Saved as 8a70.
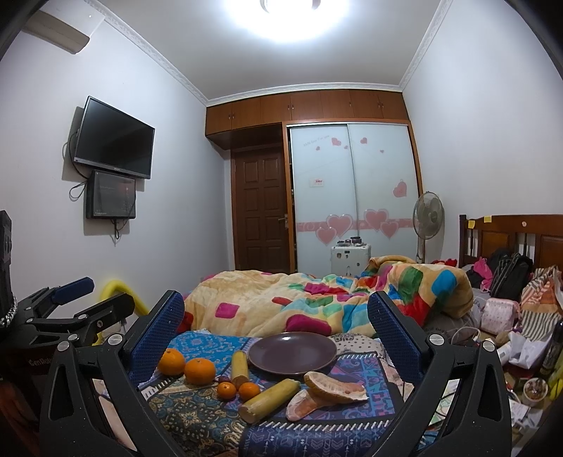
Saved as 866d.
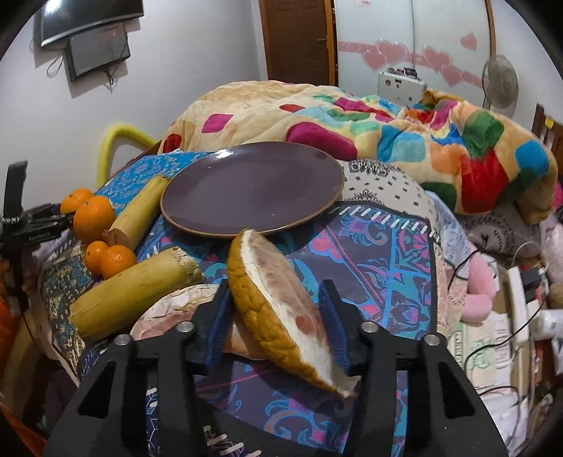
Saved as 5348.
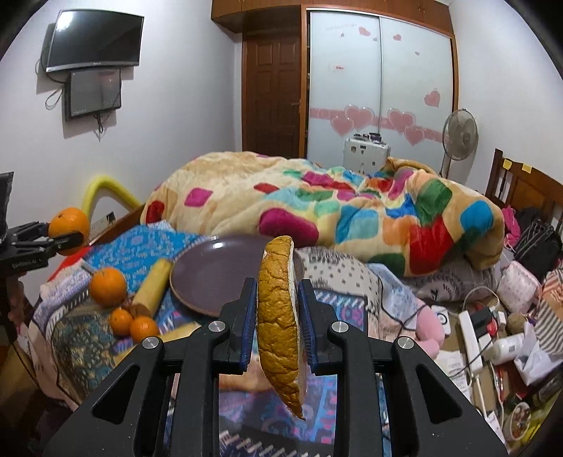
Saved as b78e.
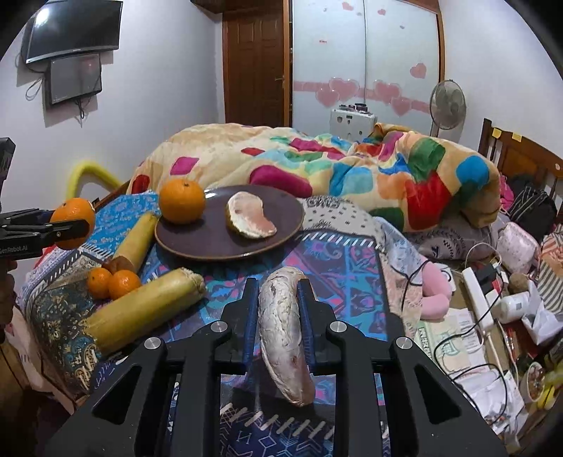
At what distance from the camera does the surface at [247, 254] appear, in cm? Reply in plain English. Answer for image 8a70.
Relative to the camera, the surface at [247, 254] sits at a depth of 310 centimeters.
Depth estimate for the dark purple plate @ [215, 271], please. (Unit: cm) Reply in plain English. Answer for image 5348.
The dark purple plate @ [215, 271] lies at roughly 32 centimeters from the camera.
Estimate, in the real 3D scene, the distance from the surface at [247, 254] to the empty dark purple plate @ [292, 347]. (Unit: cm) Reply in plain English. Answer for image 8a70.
The vector from the surface at [247, 254] to the empty dark purple plate @ [292, 347] has a length of 267 centimeters.
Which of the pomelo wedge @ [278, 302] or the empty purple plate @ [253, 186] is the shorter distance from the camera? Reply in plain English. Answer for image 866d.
The nearer to the camera, of the pomelo wedge @ [278, 302] and the empty purple plate @ [253, 186], is the pomelo wedge.
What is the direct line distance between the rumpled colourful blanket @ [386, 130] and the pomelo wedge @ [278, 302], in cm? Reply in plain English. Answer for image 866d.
From the rumpled colourful blanket @ [386, 130] to the pomelo wedge @ [278, 302] it is 51 centimeters.
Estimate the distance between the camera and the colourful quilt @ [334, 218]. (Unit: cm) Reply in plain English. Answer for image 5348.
In camera coordinates, the colourful quilt @ [334, 218] has a depth of 57 centimeters.
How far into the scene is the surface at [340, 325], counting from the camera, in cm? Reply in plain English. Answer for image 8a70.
The distance between the camera and the surface at [340, 325] comes out to 69 centimeters.
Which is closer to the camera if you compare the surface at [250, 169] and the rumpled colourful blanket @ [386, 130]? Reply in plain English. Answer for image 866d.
Comparing the surface at [250, 169] and the rumpled colourful blanket @ [386, 130], the smaller distance from the camera belongs to the surface at [250, 169].
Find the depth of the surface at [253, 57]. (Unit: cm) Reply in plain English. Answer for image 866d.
Along the camera's viewing axis, the surface at [253, 57] is 198 centimeters out.
